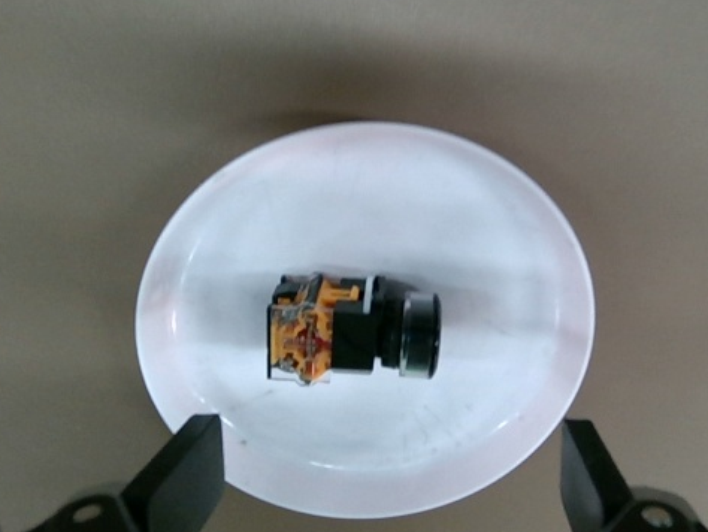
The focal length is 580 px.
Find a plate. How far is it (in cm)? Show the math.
Location: (417, 205)
Edges: (136, 320), (593, 320)
Apparent size = 593 - 136 = 457 px
Real size ~ 18.5 cm
Distance from the camera = focal length * real size / apparent size = 580 * 18.5 / 457 = 23.5 cm
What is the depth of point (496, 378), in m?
0.269
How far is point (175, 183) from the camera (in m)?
0.224
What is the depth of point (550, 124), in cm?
23.3
